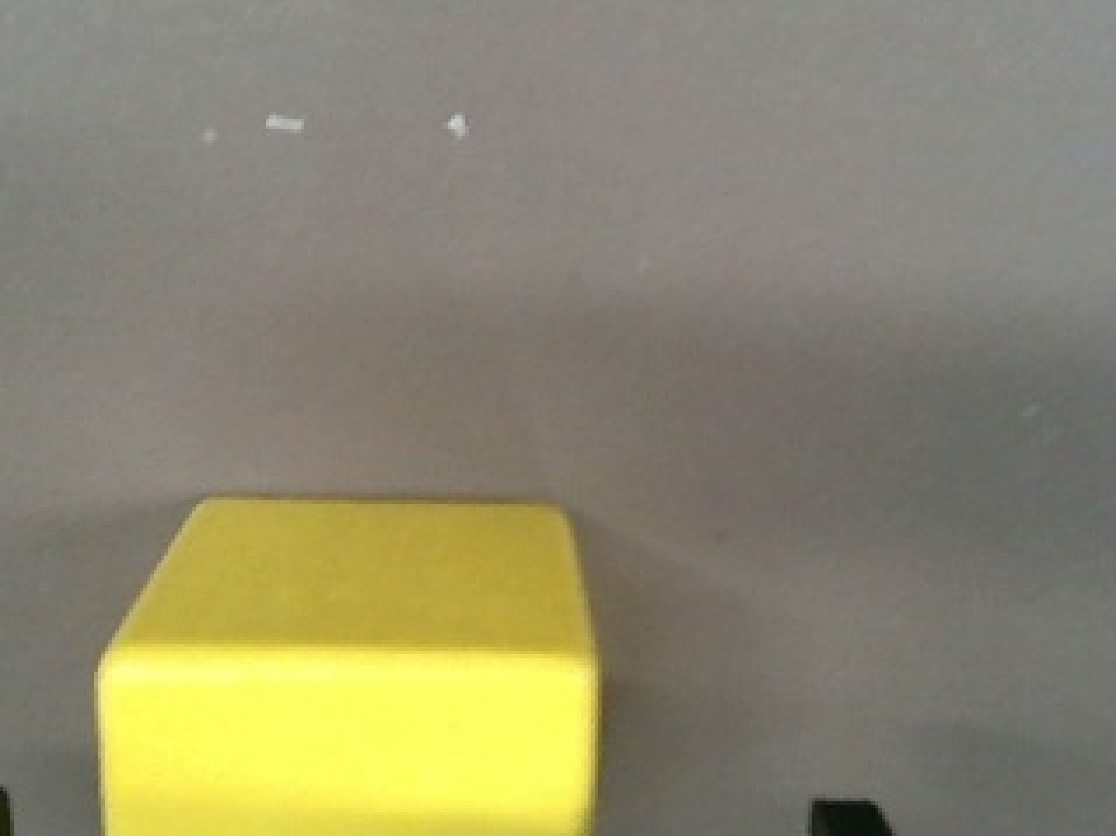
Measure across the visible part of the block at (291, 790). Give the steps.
Actual size: about 4.9 cm
Opposite edges: (103, 790), (592, 790)
Size in the image = 592 - 103 = 489 px
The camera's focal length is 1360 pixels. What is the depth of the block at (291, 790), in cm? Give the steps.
Distance from the camera = focal length * actual size / size in the image = 1360 * 4.9 / 489 = 13.6 cm
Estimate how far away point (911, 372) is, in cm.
17.5
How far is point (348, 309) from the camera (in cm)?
17.4
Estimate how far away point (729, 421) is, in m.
0.177
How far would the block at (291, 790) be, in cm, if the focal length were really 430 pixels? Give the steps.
Distance from the camera = focal length * actual size / size in the image = 430 * 4.9 / 489 = 4.3 cm
